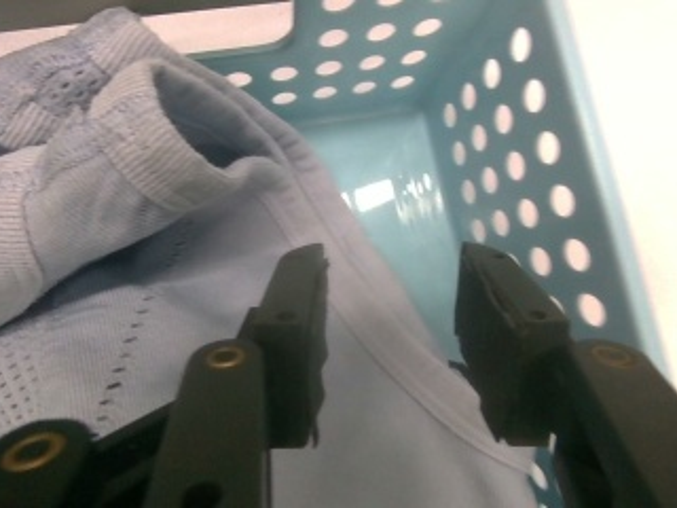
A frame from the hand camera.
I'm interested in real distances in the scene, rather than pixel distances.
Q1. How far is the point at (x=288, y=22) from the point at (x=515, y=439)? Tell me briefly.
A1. Approximately 11.4 cm.

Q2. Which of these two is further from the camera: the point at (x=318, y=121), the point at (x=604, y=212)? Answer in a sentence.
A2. I think the point at (x=318, y=121).

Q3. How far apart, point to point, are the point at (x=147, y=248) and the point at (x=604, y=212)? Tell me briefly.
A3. Best guess: 12.5 cm.

